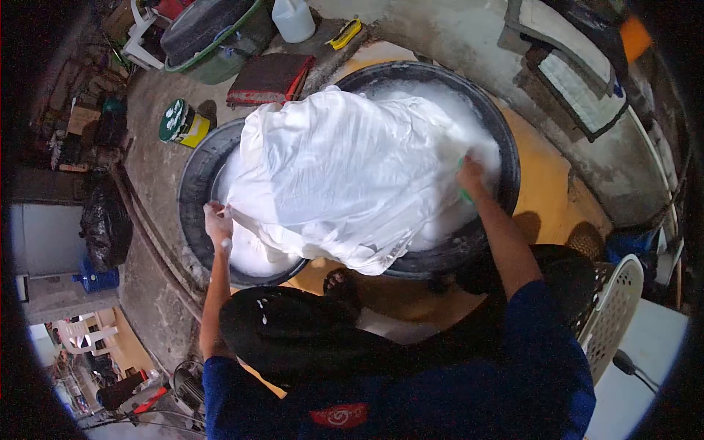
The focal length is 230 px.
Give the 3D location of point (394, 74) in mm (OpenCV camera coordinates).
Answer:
(95, -372, 489)

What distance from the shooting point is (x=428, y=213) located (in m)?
0.546

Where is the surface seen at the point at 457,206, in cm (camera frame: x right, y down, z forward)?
(26.4, -3.4, 55.4)

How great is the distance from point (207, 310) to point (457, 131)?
728 mm

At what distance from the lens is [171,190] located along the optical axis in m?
0.745

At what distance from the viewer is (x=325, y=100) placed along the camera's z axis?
459mm

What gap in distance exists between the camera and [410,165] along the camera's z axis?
537mm

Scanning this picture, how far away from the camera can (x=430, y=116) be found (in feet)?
1.813

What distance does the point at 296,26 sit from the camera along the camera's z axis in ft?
2.068

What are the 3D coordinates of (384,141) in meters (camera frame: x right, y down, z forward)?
(0.065, -0.186, 0.513)

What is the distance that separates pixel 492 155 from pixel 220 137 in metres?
0.781

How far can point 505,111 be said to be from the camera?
2.145 ft

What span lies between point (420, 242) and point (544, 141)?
0.683 m

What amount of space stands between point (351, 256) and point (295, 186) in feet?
0.618

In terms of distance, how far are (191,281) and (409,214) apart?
2.957ft

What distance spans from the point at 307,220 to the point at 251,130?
12.07 inches

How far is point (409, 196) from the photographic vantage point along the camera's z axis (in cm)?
53.4

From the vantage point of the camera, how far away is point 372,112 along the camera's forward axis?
1.607 feet
